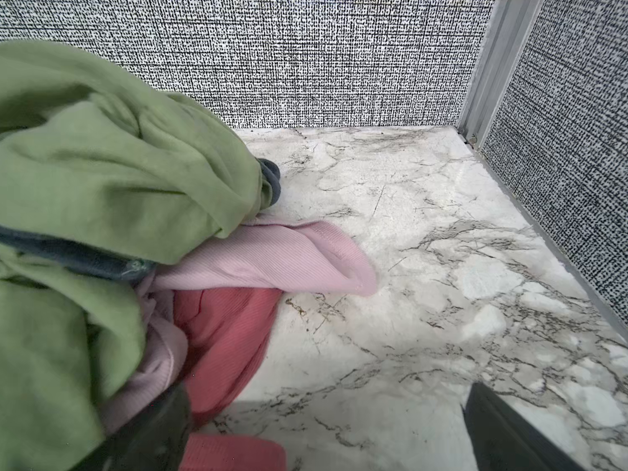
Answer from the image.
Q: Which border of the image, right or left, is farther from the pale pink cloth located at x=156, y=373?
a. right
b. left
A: a
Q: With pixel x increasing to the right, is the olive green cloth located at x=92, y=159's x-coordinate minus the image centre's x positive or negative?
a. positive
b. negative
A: b
